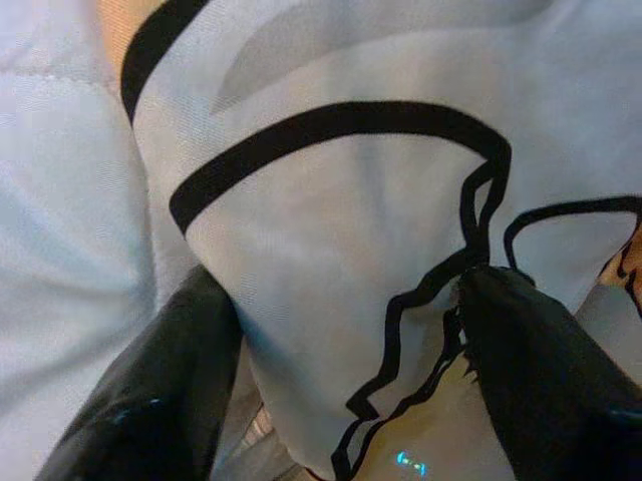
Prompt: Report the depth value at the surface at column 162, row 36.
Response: That's 2.6 in.

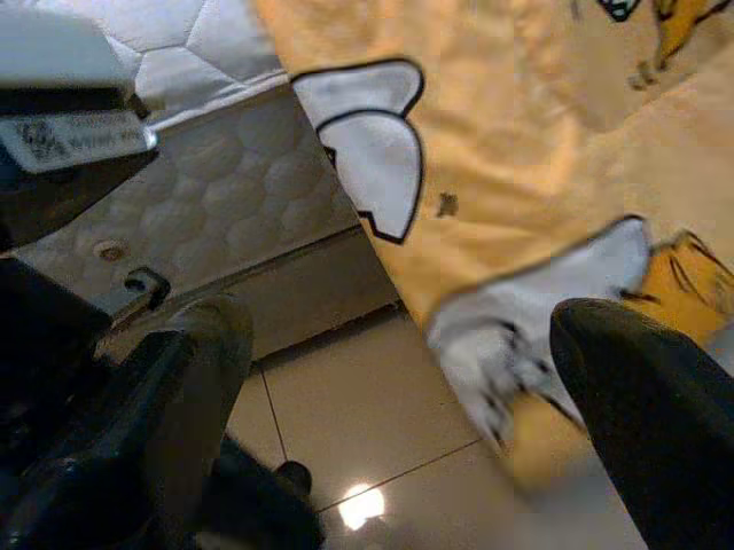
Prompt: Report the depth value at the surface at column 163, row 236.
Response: That's 20.3 in.

